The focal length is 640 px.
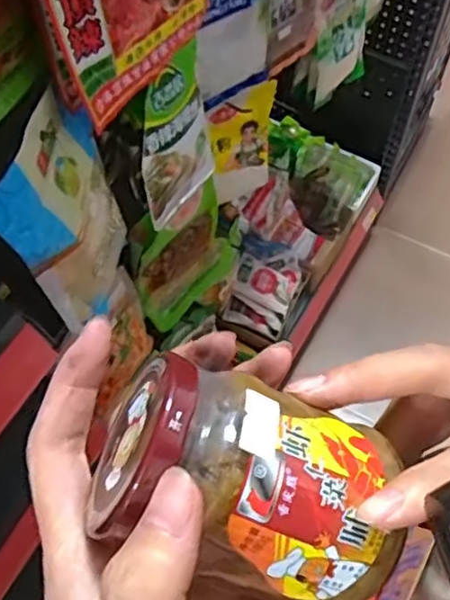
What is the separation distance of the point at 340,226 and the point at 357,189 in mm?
92

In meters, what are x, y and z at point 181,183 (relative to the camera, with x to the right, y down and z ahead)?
(-0.043, -0.116, 0.655)

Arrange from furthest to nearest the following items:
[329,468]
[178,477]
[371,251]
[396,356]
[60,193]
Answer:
[371,251]
[60,193]
[396,356]
[329,468]
[178,477]

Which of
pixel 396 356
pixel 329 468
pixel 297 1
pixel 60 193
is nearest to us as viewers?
pixel 329 468

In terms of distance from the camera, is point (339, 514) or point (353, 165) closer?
point (339, 514)

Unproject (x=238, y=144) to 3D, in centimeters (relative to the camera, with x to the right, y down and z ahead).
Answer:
(2.0, -20.5, 85.3)

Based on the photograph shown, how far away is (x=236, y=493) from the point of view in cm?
18.5

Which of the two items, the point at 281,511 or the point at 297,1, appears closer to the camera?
the point at 281,511

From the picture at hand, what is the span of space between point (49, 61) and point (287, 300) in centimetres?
79.7

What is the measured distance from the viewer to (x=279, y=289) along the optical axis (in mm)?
1220

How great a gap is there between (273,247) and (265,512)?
1.059 m

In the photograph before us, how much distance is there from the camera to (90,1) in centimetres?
43.8

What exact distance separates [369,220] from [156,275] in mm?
772

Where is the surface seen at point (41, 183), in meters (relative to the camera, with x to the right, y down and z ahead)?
(-0.131, -0.084, 0.480)

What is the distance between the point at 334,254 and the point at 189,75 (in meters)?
0.803

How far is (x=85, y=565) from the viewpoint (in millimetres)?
197

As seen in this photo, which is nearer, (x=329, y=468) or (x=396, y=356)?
(x=329, y=468)

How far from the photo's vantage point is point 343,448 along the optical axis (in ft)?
0.673

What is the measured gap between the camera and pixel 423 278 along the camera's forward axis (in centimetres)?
146.2

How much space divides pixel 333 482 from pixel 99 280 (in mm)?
414

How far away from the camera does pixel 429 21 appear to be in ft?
3.716

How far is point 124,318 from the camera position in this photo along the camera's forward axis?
734mm

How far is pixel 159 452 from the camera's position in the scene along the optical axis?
190 mm
